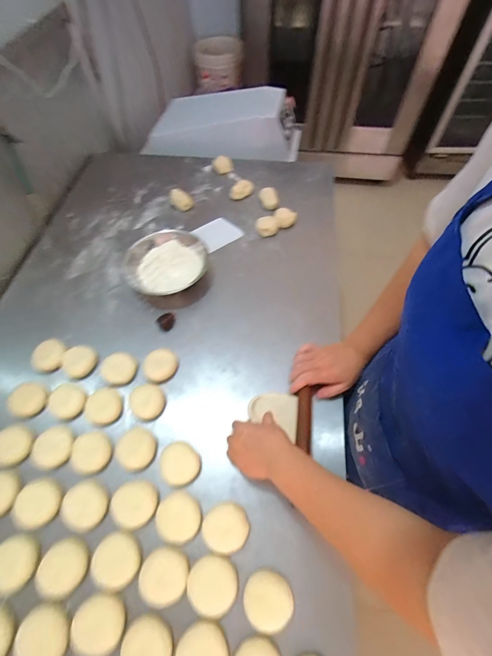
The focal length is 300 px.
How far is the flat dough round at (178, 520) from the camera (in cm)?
46.5
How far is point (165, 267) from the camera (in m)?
0.675
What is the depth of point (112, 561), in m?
0.430
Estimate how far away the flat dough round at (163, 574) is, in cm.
42.8
